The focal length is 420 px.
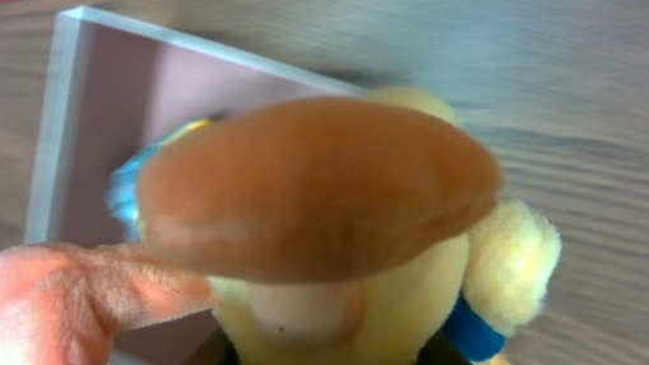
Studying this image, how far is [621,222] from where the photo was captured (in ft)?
0.882

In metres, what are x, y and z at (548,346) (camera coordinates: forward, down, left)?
(0.293, 0.115, -0.157)

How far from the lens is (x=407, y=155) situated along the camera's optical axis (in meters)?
0.073

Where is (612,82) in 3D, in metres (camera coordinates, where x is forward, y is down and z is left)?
(0.252, -0.062, -0.177)

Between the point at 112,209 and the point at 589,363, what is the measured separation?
0.349m

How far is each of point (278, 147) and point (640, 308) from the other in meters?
0.317

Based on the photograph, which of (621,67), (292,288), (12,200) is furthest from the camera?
(12,200)

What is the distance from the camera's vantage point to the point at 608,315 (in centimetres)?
28.3

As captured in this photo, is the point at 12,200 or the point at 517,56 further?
the point at 12,200

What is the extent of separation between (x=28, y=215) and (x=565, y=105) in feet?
1.323

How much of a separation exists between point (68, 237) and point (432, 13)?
0.858ft

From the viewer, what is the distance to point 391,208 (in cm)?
6.7

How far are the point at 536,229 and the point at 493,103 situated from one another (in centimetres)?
19.4

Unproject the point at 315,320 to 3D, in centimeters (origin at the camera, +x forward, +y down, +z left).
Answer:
(6.9, 2.3, 0.1)

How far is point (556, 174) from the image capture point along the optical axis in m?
0.268

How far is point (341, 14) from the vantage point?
0.266 m

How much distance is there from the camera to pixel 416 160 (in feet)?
0.241

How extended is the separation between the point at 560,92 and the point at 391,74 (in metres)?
0.106

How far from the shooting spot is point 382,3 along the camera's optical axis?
0.856 feet

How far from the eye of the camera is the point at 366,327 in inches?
2.79

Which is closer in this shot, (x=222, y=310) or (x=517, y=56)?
(x=222, y=310)

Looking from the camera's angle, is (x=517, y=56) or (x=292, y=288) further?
(x=517, y=56)

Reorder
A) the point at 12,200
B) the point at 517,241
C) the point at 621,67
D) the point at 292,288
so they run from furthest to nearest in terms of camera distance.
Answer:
the point at 12,200 > the point at 621,67 > the point at 517,241 > the point at 292,288
